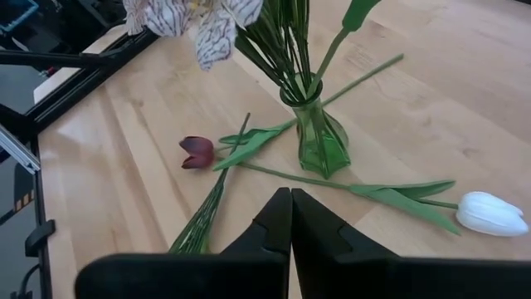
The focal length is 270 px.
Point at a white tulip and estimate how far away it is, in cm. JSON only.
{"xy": [489, 213], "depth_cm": 22.1}
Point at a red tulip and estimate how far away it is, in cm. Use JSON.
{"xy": [197, 151], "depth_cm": 36.3}
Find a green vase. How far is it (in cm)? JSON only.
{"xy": [319, 144], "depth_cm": 27.6}
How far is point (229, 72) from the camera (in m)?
0.455
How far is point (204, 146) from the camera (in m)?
0.367
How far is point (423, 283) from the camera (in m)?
0.035
